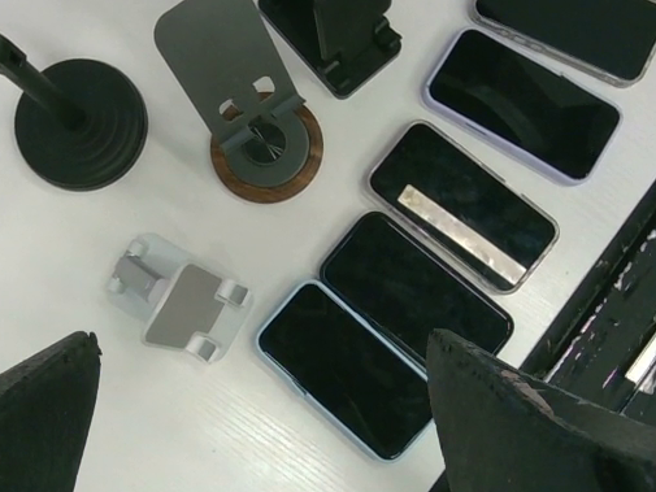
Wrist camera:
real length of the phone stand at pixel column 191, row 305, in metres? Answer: 0.110 metres
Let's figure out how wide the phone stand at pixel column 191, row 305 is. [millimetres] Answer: 62 millimetres
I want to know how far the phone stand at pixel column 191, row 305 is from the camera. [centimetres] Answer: 39.9 centimetres
